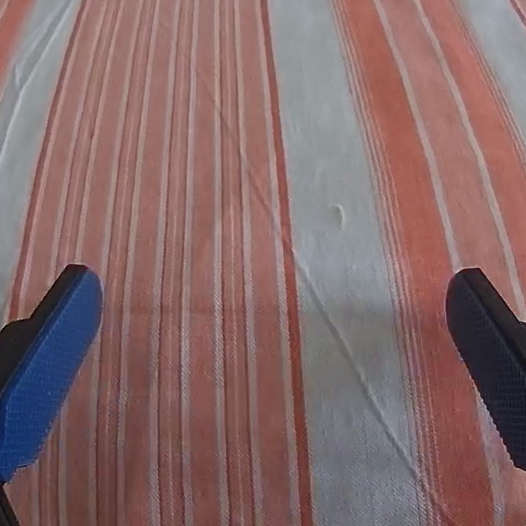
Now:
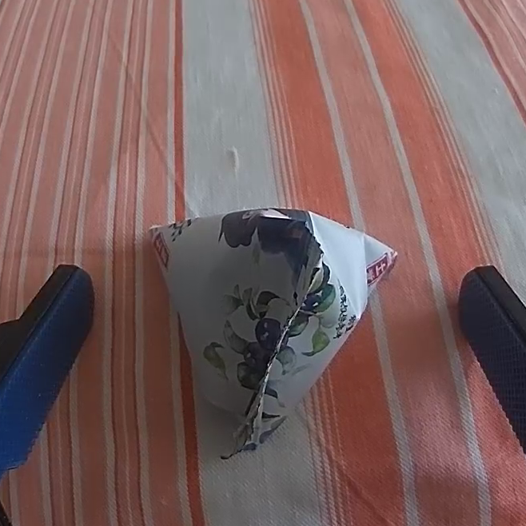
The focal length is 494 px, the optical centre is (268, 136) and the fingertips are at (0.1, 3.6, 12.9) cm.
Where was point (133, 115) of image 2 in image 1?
[233, 162]
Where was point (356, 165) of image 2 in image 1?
[456, 221]
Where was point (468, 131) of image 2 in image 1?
out of view
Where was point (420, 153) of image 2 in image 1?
[512, 209]
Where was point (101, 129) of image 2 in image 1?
[200, 175]
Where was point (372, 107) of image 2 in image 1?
[467, 161]
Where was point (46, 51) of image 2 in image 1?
[131, 85]
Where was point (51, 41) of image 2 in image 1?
[135, 75]
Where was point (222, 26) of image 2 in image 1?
[315, 69]
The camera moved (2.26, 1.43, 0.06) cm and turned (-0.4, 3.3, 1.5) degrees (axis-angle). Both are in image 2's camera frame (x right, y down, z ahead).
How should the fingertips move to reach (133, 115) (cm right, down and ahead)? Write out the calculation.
Same point in image 1: (233, 162)
Lens distortion: small
With the camera's turn undone = (233, 162) rotated by (0.4, -3.3, -1.5) degrees = (205, 160)
Disparity in x = 205 − 133 = 72 px
Pixels from centre = 205 − 268 = -63 px
Depth = (focal length × move right − pixels from centre × move ahead) / disparity = (494 × 2.26 − (-63) × 0.06) / 72 = (1116.44 − (-3.78)) / 72 = 1120.22 / 72 = 15.6 cm
Right of the camera = (x − centre x) × depth / focal length = (133 − 268) × 15.6 / 494 = -4.3 cm
Down from the camera = (y − centre y) × depth / focal length = (115 − 136) × 15.6 / 494 = -0.7 cm
From the fingertips = (right, down, depth) − fingertips = (-4.3, -0.7, 15.6) − (0.1, 3.6, 12.9) = (-4.4, -4.3, 2.7) cm
If I closed now, would that point be between the fingertips? no
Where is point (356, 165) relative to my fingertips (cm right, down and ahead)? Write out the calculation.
Same point in image 1: (456, 221)
Lens distortion: too large to triangulate
Depth ≈ 13.7 cm
Right of the camera = (x − centre x) × depth / focal length = (356 − 268) × 13.7 / 494 = 2.4 cm
Down from the camera = (y − centre y) × depth / focal length = (165 − 136) × 13.7 / 494 = 0.8 cm
From the fingertips = (right, down, depth) − fingertips = (2.4, 0.8, 13.7) − (0.1, 3.6, 12.9) = (2.3, -2.8, 0.8) cm
If I closed now, would that point be between the fingertips? no
